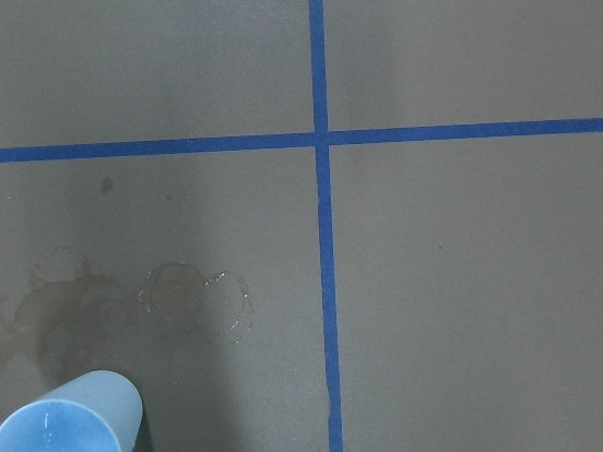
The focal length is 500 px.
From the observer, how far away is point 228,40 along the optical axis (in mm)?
356

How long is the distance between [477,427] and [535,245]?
5.60 inches

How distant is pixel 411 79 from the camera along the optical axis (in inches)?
14.33

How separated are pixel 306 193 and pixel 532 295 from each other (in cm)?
18.3

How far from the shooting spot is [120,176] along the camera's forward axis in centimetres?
35.7

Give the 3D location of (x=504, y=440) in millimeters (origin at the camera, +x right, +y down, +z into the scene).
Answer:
(151, 161, 381)

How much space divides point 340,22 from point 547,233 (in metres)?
0.215

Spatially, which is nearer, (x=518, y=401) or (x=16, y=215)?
(x=16, y=215)

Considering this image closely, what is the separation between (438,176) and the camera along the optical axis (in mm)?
369

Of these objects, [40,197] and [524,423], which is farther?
[524,423]

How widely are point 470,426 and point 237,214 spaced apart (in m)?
0.234

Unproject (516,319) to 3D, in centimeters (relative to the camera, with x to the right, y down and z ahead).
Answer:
(15.8, 6.9, 37.7)

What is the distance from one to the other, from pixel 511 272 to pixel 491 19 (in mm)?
184

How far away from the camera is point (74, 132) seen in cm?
35.4

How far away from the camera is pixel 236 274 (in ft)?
1.197

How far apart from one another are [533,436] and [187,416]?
0.849ft

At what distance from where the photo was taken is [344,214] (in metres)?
0.367

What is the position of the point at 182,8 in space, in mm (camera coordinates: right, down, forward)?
(-84, -154, 353)

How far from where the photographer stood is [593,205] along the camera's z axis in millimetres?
376

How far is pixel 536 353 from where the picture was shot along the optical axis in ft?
1.243
